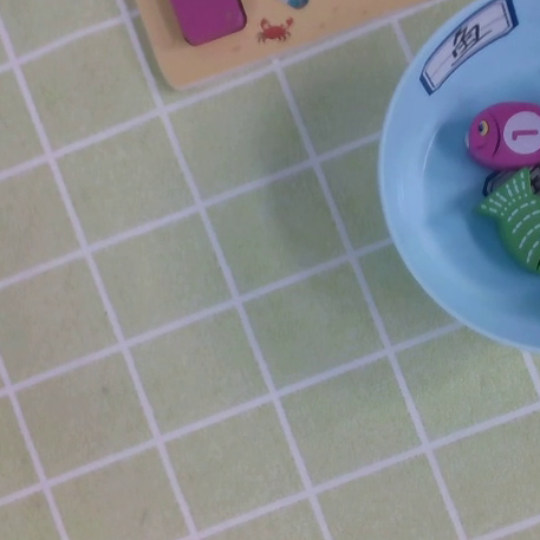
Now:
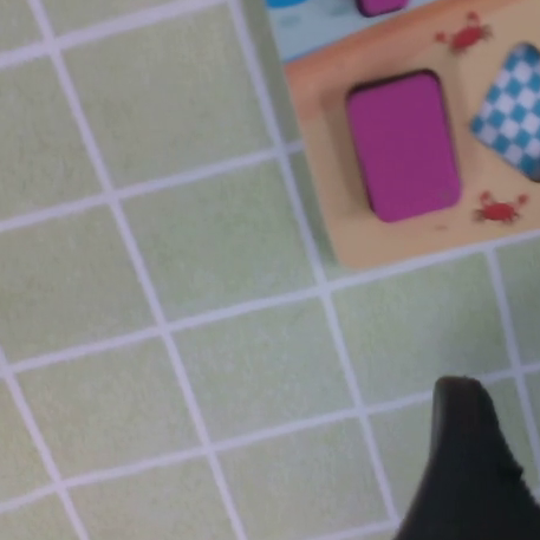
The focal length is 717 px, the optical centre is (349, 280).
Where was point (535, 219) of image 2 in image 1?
[301, 35]
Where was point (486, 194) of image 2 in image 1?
[264, 20]
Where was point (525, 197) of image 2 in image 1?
[291, 20]
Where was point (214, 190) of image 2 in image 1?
[81, 49]
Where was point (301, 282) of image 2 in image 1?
[146, 108]
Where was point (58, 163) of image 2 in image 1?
out of view
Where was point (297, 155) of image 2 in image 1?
[136, 18]
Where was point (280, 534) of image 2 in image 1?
[146, 321]
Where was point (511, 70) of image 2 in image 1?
out of view
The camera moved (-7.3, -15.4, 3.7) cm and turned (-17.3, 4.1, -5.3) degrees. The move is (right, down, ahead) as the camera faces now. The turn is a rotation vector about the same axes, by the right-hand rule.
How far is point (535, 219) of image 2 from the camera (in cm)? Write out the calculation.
In image 1: (301, 35)
Lens distortion: small
With the camera's turn undone = (301, 35) rotated by (17.3, -4.1, 5.3) degrees = (274, -254)
Parallax in y = -254 - 219 = -473 px
Pixels from centre = -254 - 280 = -534 px
Depth = (focal length * move down - pixels from centre * move ahead) / parallax = (717 * (-15.4) - (-534) * 3.7) / (-473) = (-11041.8 - (-1975.8)) / (-473) = -9066 / (-473) = 19.2 cm
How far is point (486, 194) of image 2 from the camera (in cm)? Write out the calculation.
In image 1: (264, 20)
Lens distortion: small
With the camera's turn undone = (264, 20) rotated by (17.3, -4.1, 5.3) degrees = (231, -281)
Parallax in y = -281 - 194 = -475 px
Pixels from centre = -281 - 280 = -561 px
Depth = (focal length * move down - pixels from centre * move ahead) / parallax = (717 * (-15.4) - (-561) * 3.7) / (-475) = (-11041.8 - (-2075.7)) / (-475) = -8966.1 / (-475) = 18.9 cm
